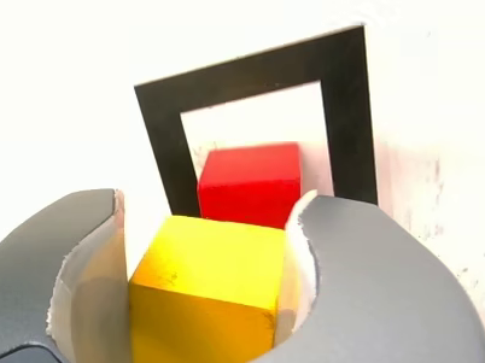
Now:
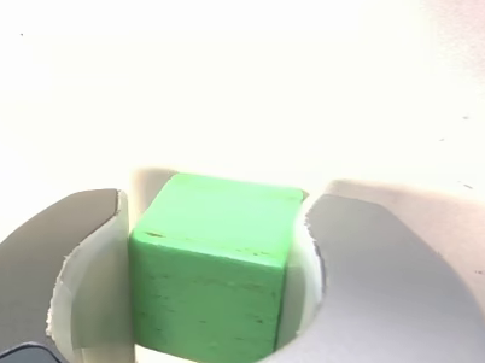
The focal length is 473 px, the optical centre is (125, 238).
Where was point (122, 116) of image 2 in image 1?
out of view
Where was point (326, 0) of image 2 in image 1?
out of view
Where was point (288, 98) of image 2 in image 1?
out of view
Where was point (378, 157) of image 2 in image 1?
out of view
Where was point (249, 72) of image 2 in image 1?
out of view
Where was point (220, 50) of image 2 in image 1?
out of view
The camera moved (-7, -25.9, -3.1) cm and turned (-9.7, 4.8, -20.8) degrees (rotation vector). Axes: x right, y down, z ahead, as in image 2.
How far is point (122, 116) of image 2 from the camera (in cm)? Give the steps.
In image 1: out of view, so can't triangulate
Depth ≈ 14.9 cm
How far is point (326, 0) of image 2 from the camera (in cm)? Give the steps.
In image 1: out of view, so can't triangulate
Depth ≈ 11.1 cm
